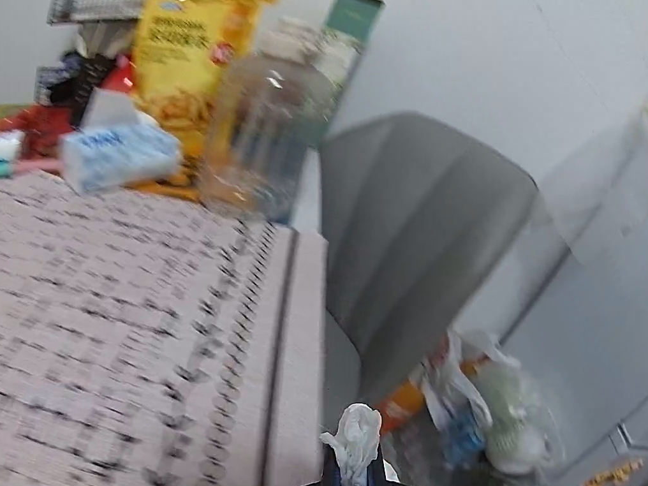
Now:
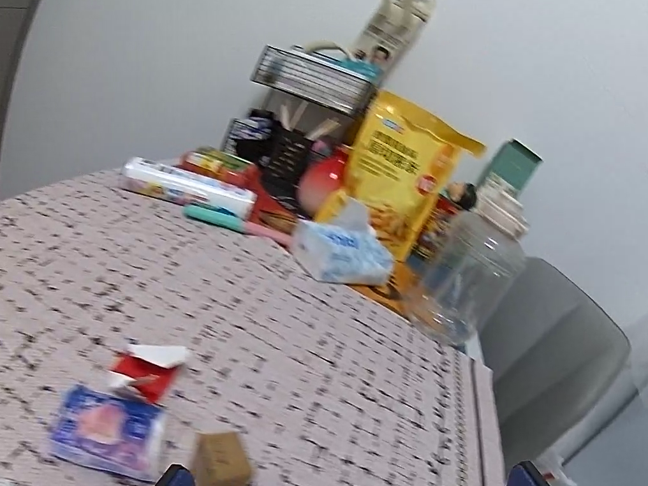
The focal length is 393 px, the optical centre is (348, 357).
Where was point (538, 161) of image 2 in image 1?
[380, 5]
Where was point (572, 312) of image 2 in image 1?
[458, 162]
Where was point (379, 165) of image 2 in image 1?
[164, 51]
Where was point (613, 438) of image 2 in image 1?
[552, 305]
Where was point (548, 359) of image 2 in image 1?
[435, 219]
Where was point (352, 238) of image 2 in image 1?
[115, 135]
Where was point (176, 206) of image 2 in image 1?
out of view
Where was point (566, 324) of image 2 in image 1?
[451, 175]
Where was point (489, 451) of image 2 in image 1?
[296, 347]
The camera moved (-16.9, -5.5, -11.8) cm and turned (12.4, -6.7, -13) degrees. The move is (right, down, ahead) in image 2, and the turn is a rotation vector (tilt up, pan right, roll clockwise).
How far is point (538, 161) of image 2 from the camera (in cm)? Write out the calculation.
In image 1: (380, 5)
Lens distortion: too large to triangulate
Estimated depth ~ 72.9 cm
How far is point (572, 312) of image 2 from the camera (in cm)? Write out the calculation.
In image 1: (458, 162)
Lens distortion: too large to triangulate
Estimated depth ~ 78.4 cm
